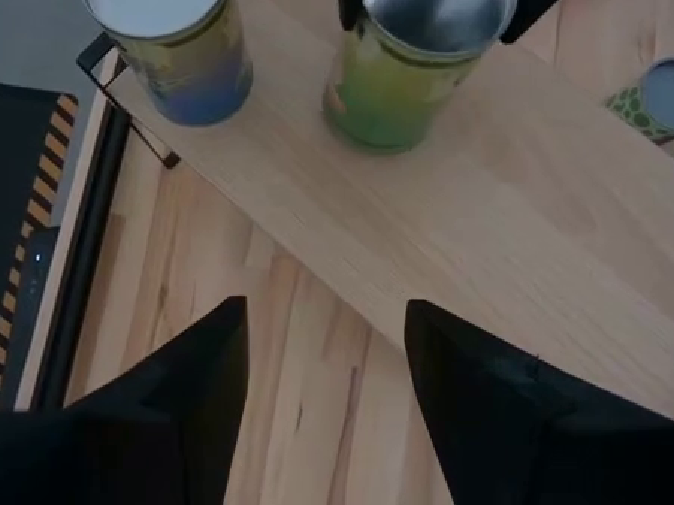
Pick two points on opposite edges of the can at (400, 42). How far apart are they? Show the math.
True size ~ 5.2 cm
Opposite edges: (356, 24), (469, 72)
Size in the image = sqrt((469 - 356)**2 + (72 - 24)**2) = 123 px
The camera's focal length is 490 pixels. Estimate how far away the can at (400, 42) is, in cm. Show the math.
Depth = focal length * true size / size in the image = 490 * 5.2 / 123 = 20.7 cm
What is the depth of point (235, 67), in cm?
26.3
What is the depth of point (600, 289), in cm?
27.9
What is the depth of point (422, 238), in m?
0.29
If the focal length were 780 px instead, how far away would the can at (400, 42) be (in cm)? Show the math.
Depth = focal length * true size / size in the image = 780 * 5.2 / 123 = 33.0 cm
